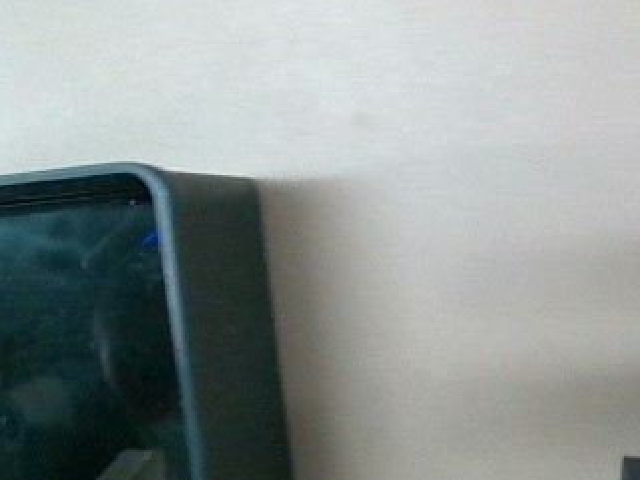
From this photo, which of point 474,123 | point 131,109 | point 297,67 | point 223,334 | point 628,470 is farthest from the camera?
point 131,109

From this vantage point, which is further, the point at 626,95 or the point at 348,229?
the point at 348,229

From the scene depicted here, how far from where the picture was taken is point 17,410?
0.403m

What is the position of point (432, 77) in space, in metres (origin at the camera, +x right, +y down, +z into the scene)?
(0.050, -0.072, 0.336)

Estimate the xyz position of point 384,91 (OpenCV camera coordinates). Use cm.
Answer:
(2.9, -6.6, 34.4)

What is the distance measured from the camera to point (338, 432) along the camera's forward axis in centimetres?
36.7

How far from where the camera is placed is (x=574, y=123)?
31.8 cm

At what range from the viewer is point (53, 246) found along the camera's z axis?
388 mm

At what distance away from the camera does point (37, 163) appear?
0.404 m

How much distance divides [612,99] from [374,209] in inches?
4.54

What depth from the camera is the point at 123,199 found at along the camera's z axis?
374mm

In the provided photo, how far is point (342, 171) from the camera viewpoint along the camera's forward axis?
1.160 feet

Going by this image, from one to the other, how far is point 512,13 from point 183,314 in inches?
7.19

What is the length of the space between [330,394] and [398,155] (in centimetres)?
11.4

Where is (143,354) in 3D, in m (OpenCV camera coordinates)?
(-0.079, 0.052, 0.380)

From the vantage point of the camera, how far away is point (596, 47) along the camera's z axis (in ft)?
1.023

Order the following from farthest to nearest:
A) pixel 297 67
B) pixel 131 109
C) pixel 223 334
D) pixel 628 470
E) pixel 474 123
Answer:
pixel 131 109 → pixel 297 67 → pixel 474 123 → pixel 223 334 → pixel 628 470

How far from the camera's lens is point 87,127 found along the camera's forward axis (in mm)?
392

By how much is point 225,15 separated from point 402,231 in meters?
0.129

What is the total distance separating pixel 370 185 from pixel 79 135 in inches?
5.75

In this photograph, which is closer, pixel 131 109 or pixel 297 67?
pixel 297 67

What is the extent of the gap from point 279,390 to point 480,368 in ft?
0.303
